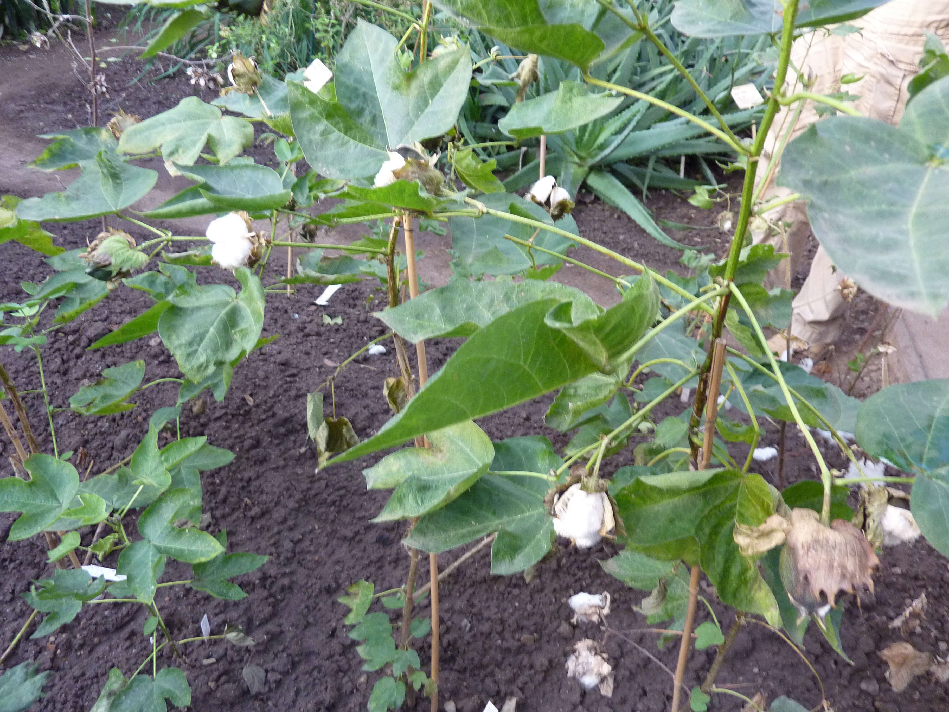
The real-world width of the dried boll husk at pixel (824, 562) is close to 4.9 centimetres.
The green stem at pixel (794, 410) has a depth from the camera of 41.0 centimetres.
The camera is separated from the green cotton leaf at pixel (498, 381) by 36.5 centimetres.
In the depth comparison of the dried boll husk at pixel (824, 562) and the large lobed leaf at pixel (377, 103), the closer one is the dried boll husk.
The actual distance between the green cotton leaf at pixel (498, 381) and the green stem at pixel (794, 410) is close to 16.2 centimetres.
